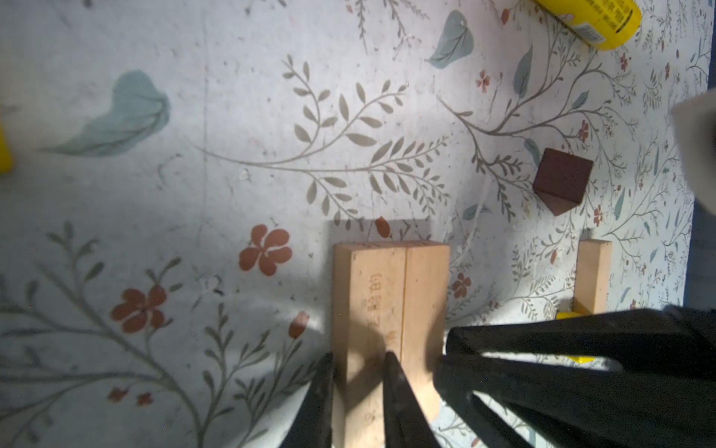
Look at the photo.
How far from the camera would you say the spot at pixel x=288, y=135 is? 86mm
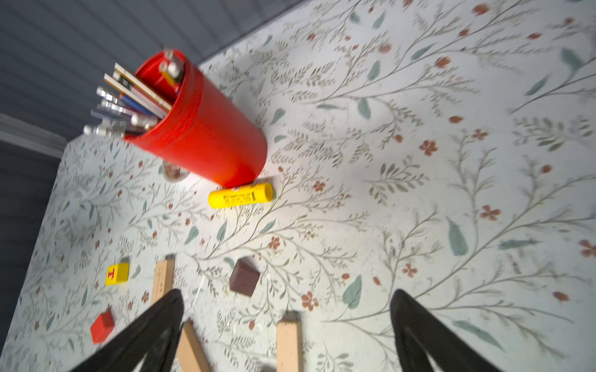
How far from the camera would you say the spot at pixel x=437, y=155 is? 225mm
